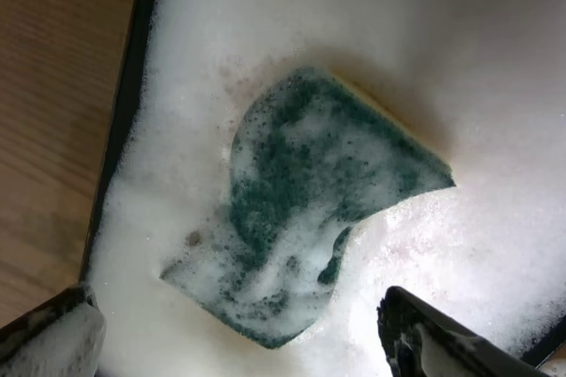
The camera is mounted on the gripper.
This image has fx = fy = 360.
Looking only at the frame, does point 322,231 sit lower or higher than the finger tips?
In the frame, point 322,231 appears higher than the finger tips.
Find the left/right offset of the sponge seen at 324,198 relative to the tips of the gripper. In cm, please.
From here, 4.0 centimetres right.
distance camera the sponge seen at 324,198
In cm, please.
Approximately 16.5 centimetres.
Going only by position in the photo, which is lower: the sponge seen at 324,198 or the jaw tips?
The jaw tips are lower in the photo.
